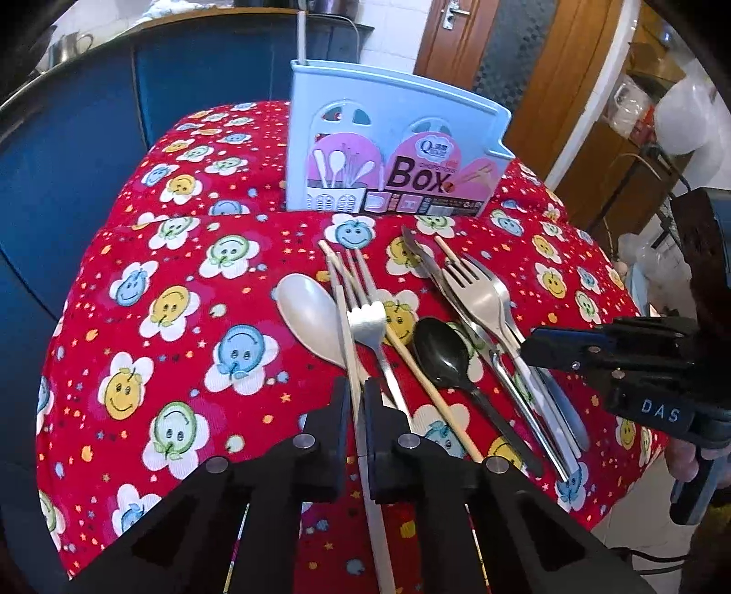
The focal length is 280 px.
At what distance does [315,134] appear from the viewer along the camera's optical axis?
15.4 cm

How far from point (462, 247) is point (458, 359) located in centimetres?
10.4

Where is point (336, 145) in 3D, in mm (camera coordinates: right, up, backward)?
(-15, 109, -159)

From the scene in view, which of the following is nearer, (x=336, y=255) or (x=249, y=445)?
(x=249, y=445)

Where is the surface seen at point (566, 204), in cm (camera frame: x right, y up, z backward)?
(102.2, 53.5, -104.3)

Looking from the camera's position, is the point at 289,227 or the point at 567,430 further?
the point at 289,227

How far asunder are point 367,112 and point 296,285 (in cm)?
11.8

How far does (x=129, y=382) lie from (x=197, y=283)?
7.4cm

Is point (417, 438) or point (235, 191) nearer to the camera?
point (417, 438)

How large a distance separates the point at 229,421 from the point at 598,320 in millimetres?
297

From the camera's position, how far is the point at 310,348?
0.14 meters

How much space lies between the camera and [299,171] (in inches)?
6.98

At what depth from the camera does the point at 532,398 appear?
143mm

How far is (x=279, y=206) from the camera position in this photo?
0.733 ft

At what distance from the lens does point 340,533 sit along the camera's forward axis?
0.317ft

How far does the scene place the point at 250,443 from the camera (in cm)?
11.2

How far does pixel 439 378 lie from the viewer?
5.45 inches

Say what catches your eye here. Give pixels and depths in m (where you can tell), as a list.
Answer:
- black spoon [441, 352]: 0.141 m
- knife [424, 260]: 0.184 m
- wooden door [457, 36]
- steel fork [365, 315]: 0.151 m
- pale chopstick [345, 329]: 0.145 m
- wooden chopstick [424, 379]: 0.139 m
